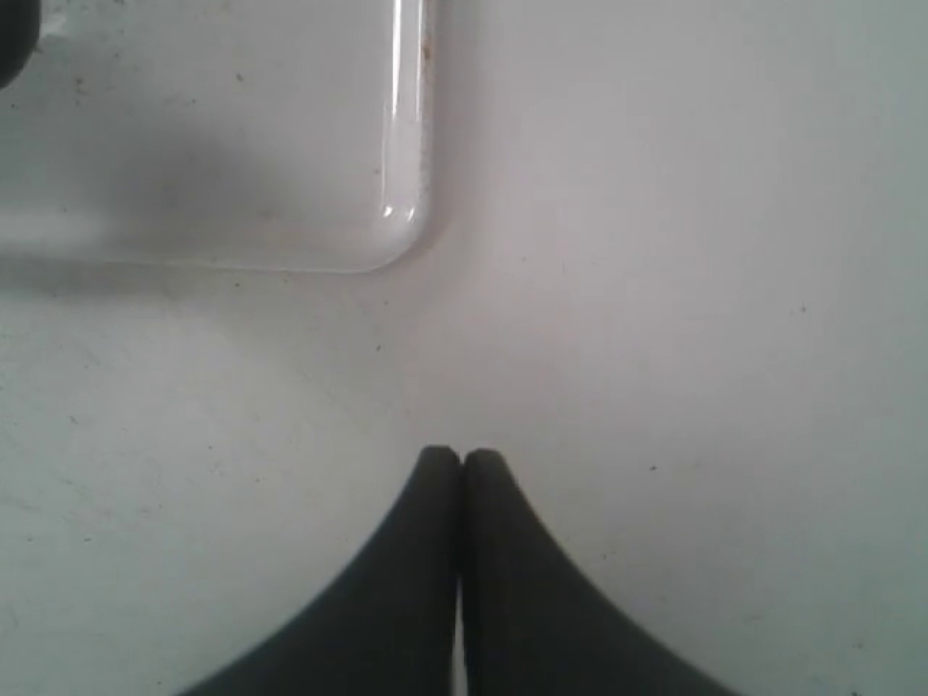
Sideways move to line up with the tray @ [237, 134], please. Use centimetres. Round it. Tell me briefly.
Around 8 cm to the left.

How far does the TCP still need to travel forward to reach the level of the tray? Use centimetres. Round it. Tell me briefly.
About 18 cm, forward only.

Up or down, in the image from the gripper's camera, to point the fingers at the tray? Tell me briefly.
Head up to aim at the tray.

